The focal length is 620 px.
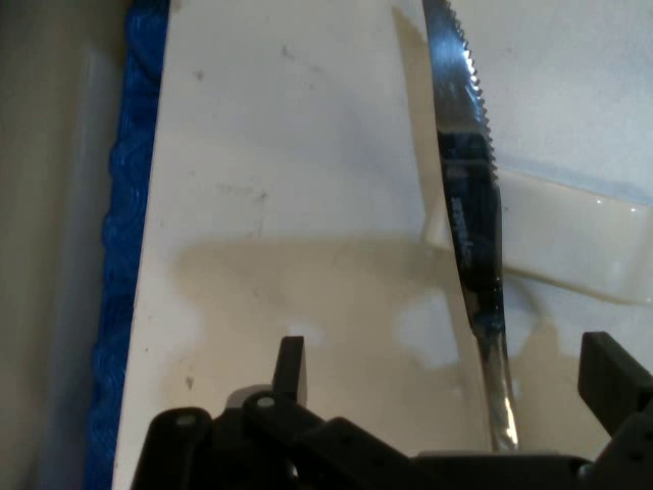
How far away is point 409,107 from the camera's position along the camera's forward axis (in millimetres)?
220

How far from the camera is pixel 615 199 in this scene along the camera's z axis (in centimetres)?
20.0

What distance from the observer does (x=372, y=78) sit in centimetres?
22.2

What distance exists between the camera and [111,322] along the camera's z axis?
48.2 cm

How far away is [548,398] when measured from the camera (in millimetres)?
218

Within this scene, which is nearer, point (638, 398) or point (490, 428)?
point (638, 398)

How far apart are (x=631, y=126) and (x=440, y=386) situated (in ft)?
0.363

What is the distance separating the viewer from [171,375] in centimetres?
23.9

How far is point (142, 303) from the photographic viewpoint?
23.9cm

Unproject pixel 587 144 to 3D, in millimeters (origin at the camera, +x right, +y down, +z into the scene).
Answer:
(88, -34, 212)

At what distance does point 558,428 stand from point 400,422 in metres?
0.055

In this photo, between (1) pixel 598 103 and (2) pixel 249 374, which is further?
(2) pixel 249 374

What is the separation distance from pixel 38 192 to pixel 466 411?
36.5cm

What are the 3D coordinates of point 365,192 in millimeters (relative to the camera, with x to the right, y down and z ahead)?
(14, -19, 224)

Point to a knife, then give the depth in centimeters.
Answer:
(472, 203), 20.0 centimeters

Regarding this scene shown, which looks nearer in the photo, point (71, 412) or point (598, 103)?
point (598, 103)

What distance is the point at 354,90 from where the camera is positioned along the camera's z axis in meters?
0.223

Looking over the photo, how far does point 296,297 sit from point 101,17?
1.095 feet
